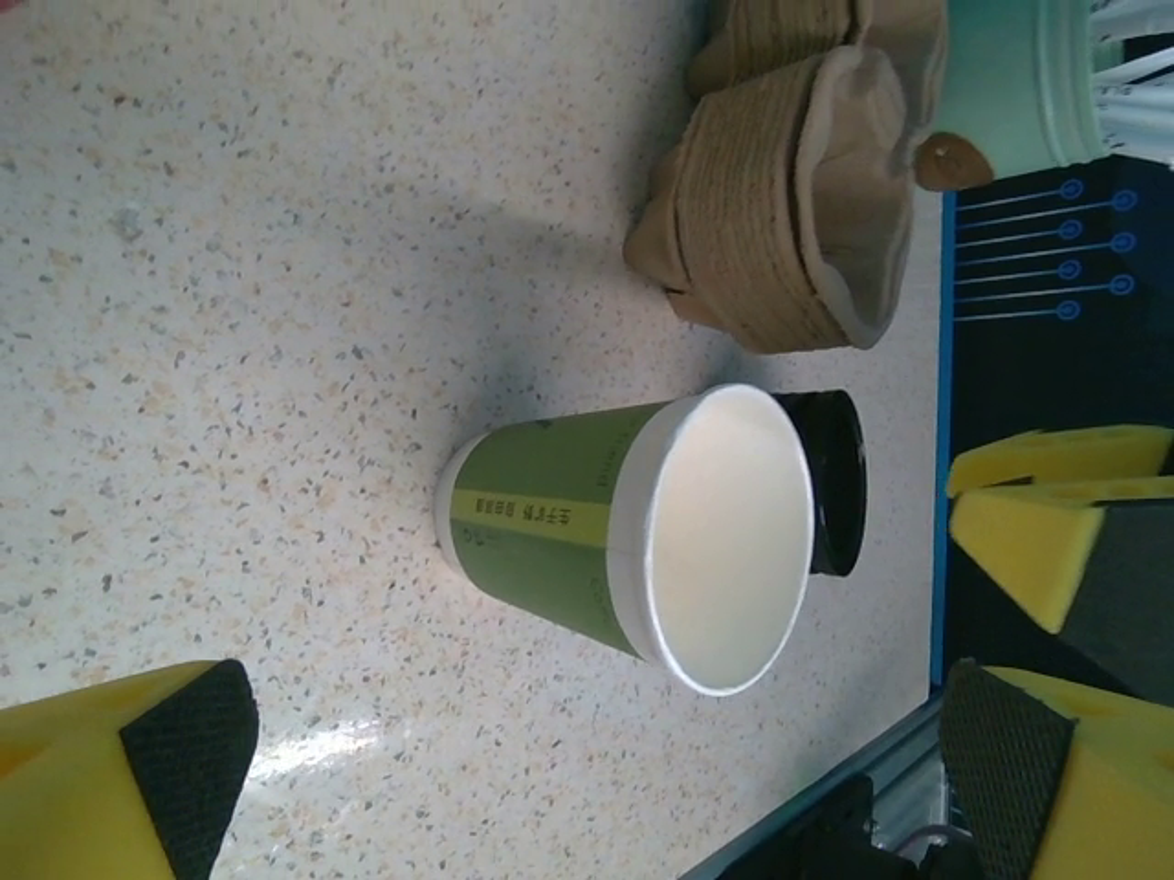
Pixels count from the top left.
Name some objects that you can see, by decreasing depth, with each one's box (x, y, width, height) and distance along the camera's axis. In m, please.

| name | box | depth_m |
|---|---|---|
| mint green container | [932, 0, 176, 178] | 0.360 |
| brown cardboard cup carrier | [626, 48, 286, 306] | 0.256 |
| green paper cup | [435, 385, 379, 312] | 0.254 |

